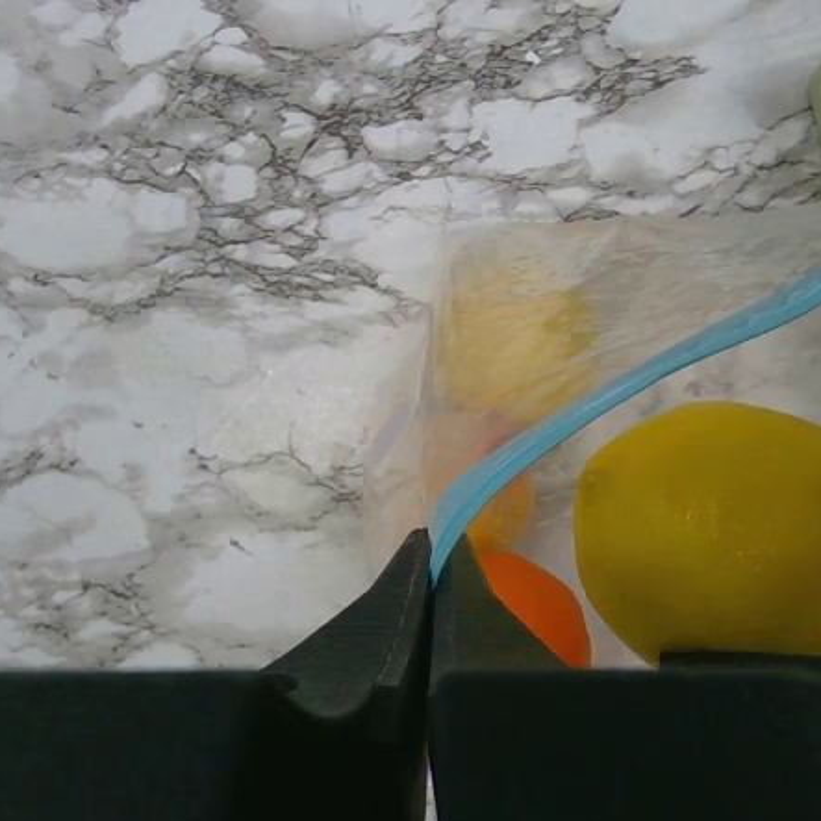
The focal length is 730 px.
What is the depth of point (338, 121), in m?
0.388
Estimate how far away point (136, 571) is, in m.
0.385
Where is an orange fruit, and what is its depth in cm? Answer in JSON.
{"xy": [543, 603], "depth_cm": 27.9}
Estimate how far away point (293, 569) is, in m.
0.383
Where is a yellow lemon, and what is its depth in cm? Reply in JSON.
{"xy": [736, 529], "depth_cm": 13.4}
